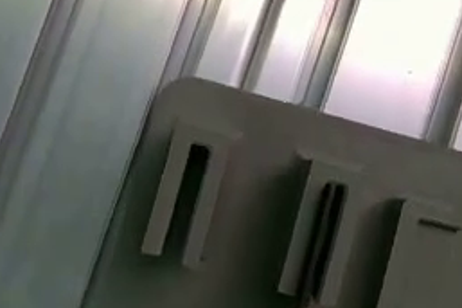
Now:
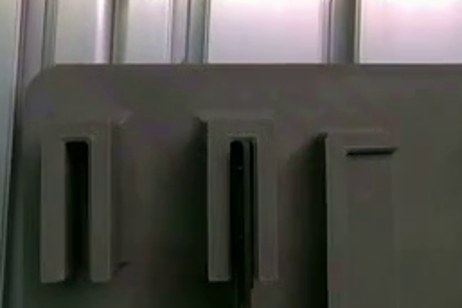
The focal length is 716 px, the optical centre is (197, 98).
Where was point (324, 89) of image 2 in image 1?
[414, 161]
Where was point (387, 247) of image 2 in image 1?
out of view
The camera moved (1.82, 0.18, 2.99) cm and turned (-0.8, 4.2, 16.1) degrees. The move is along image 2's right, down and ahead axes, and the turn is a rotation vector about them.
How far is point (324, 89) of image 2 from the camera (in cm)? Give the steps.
Same point in image 1: (414, 161)
Lens distortion: small
Corrected for the turn = (414, 161) rotated by (0.8, -4.2, -16.1) degrees = (366, 96)
Shift in x = 366 - 324 = 42 px
Pixels from centre = 366 - 197 = 169 px
Depth = (focal length · move right - pixels from centre · move ahead) / shift = (716 · 1.82 - 169 · 2.99) / 42 = (1303.12 - 505.31) / 42 = 797.81 / 42 = 19.0 cm
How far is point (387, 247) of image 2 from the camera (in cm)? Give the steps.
Same point in image 1: out of view, so can't triangulate
Depth ≈ 17.1 cm
